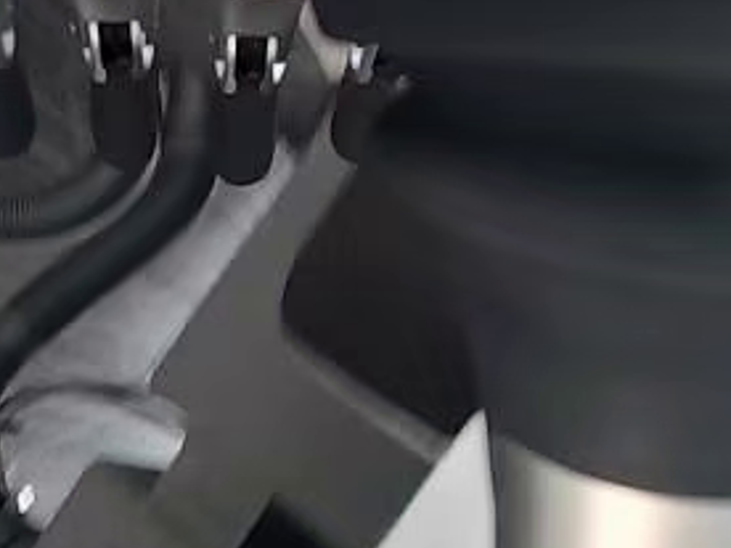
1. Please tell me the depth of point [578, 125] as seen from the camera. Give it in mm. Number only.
59
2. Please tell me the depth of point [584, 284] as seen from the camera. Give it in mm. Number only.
63
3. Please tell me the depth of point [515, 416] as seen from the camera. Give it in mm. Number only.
73
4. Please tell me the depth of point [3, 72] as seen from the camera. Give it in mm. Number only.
147
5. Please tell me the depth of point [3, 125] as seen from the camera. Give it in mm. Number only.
158
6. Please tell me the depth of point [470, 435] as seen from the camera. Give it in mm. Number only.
176
